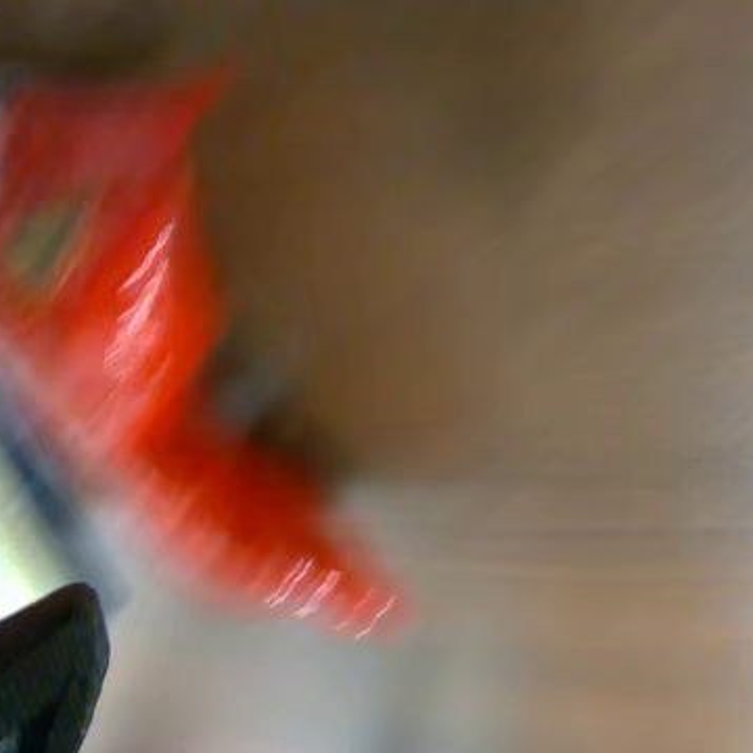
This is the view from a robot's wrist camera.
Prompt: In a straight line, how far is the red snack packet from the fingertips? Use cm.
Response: Approximately 12.9 cm.

